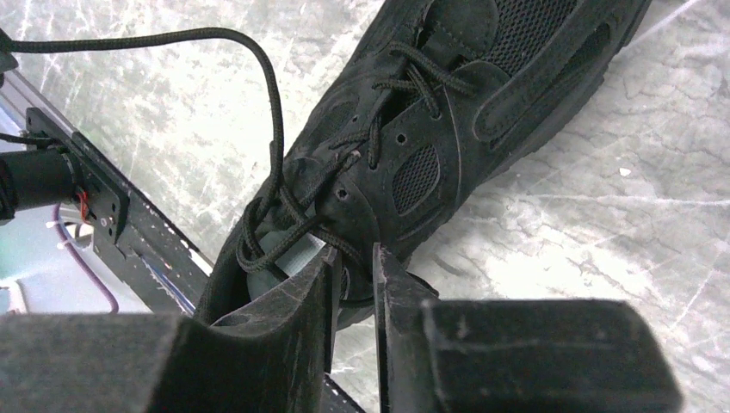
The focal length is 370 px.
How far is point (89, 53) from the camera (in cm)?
37.5
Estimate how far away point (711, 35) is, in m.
0.153
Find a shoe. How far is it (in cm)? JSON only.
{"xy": [473, 73], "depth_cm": 13.3}
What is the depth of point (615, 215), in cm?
18.4
